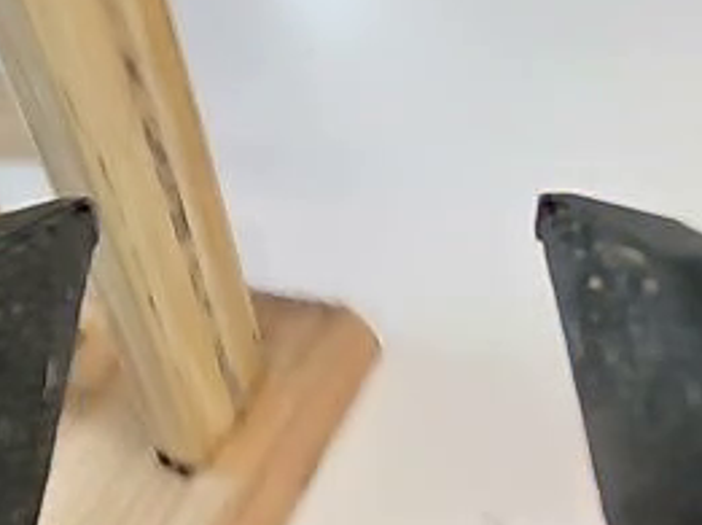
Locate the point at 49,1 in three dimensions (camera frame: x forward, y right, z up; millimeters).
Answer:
(157, -60, 52)

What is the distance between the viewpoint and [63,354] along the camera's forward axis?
93 mm

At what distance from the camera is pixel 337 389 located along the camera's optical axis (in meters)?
0.253

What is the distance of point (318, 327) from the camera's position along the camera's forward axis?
0.267m

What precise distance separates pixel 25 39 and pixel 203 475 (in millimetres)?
131

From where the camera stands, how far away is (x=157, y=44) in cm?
17.8

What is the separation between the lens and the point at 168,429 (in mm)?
231

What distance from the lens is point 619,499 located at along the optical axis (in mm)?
83

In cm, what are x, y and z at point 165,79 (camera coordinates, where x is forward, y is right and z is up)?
(18.4, -4.3, 4.2)

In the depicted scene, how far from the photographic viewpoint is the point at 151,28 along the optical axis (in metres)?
0.176

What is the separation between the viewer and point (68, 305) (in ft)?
0.312

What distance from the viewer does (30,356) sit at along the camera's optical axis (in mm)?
83

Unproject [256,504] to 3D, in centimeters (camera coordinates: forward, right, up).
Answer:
(22.9, -2.6, -6.5)
